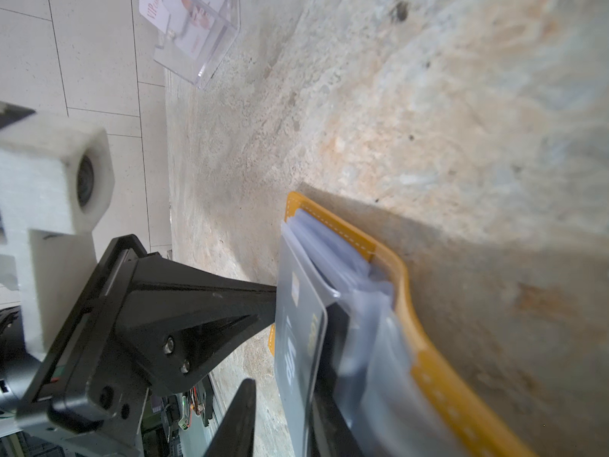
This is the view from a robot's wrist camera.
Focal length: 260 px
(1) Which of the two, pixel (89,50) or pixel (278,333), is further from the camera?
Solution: Pixel (89,50)
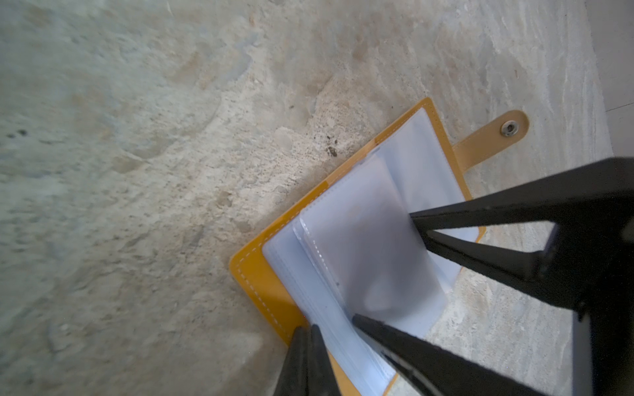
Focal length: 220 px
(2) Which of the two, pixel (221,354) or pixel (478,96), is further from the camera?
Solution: Pixel (478,96)
